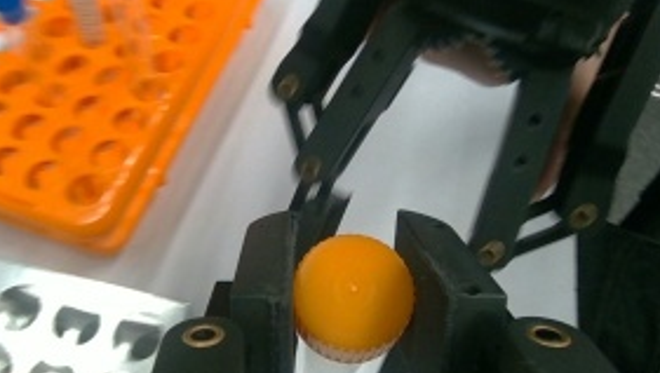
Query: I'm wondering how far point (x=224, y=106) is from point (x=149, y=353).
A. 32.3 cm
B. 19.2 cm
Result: B. 19.2 cm
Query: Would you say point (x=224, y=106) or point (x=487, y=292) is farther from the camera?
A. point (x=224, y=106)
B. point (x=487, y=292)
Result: A. point (x=224, y=106)
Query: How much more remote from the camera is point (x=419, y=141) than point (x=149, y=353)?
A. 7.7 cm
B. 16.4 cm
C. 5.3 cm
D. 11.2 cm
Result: B. 16.4 cm
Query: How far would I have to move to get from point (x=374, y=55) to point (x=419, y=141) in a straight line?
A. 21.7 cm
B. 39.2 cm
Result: A. 21.7 cm
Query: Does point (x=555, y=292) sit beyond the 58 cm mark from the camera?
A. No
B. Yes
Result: A. No
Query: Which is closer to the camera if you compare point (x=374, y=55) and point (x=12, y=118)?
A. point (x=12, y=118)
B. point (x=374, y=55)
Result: B. point (x=374, y=55)
